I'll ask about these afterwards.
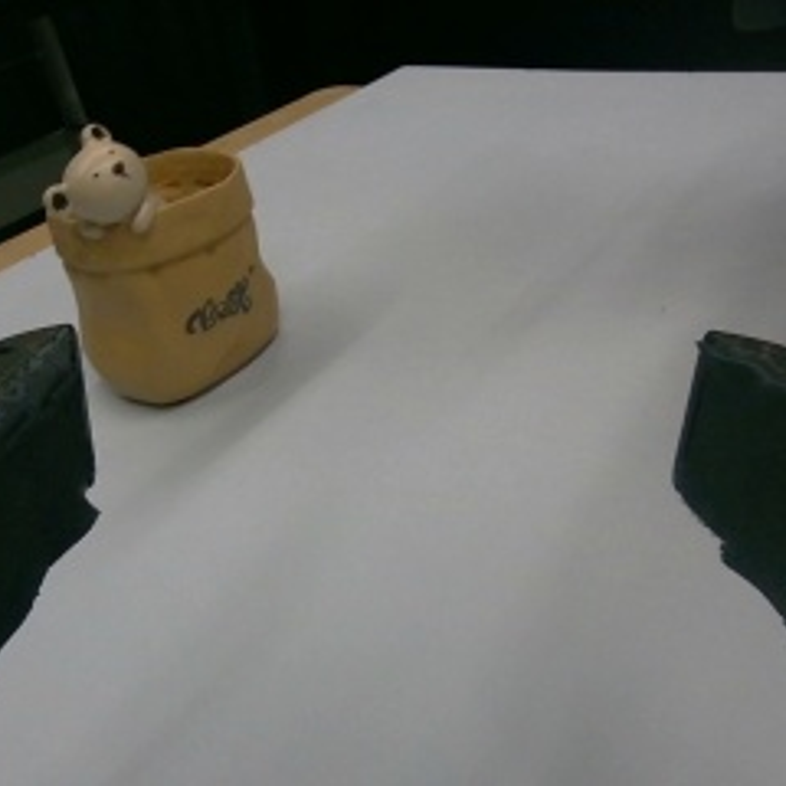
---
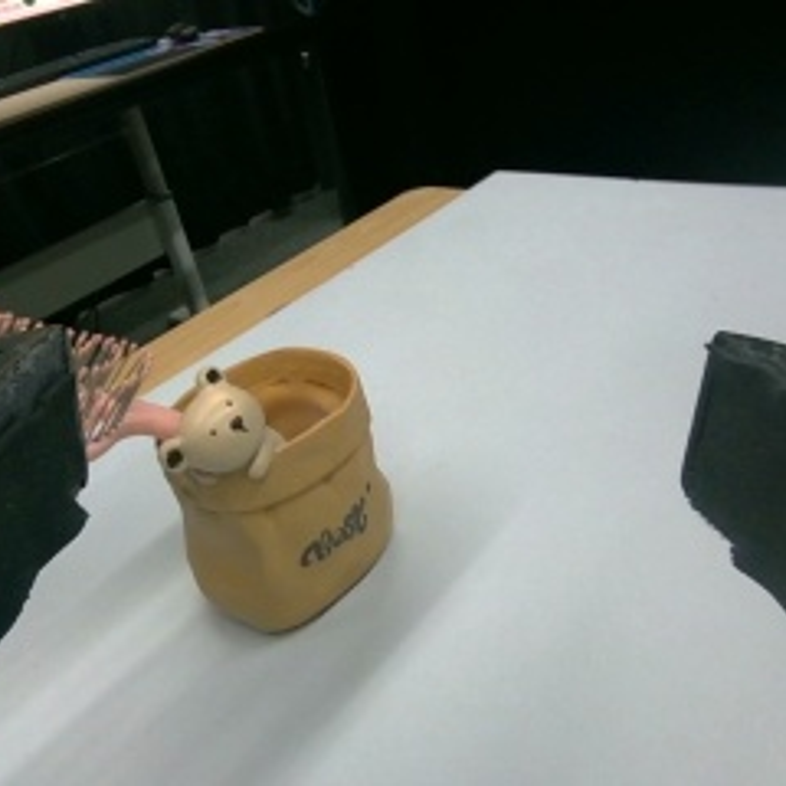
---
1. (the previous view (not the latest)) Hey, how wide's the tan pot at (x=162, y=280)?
2.8 inches
